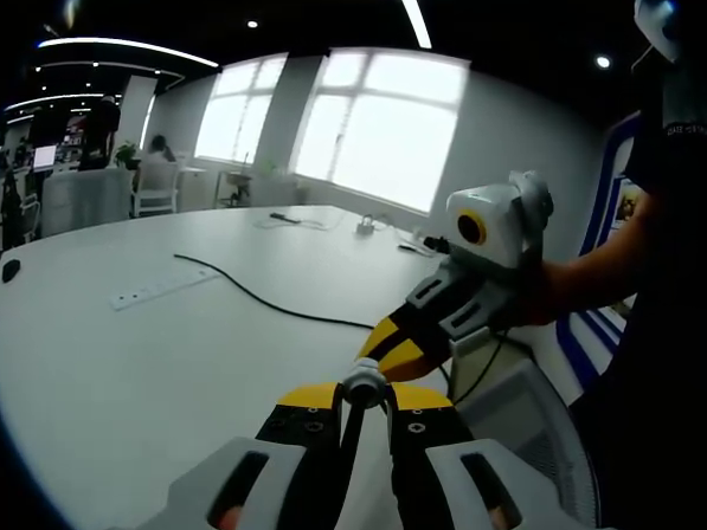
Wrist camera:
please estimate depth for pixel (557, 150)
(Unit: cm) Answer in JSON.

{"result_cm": 160.1}

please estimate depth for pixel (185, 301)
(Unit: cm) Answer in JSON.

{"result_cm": 43.0}

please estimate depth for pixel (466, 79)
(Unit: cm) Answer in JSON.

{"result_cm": 188.3}

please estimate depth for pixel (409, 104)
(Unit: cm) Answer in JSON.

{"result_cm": 223.1}

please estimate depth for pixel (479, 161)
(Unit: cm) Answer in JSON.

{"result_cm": 201.2}

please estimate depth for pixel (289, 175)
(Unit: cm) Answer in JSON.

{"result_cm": 298.2}

